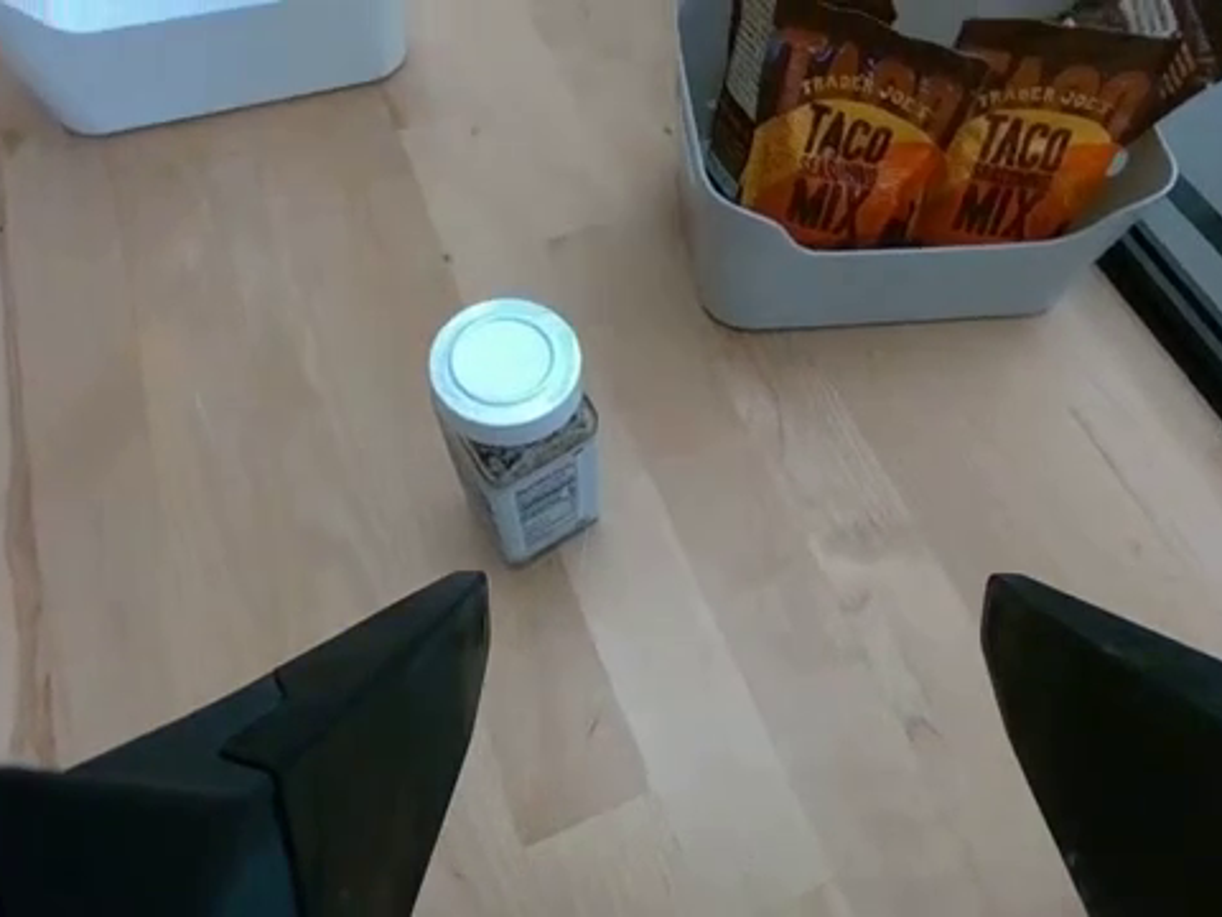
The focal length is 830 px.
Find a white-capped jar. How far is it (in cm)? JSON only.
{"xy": [515, 408], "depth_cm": 23.3}
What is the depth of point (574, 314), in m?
0.378
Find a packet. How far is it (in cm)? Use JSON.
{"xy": [838, 123], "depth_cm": 32.2}
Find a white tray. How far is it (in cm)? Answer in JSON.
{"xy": [775, 284], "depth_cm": 34.1}
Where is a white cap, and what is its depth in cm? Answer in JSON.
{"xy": [505, 357], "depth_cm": 23.9}
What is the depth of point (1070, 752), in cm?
8.7
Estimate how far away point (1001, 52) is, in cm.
30.5
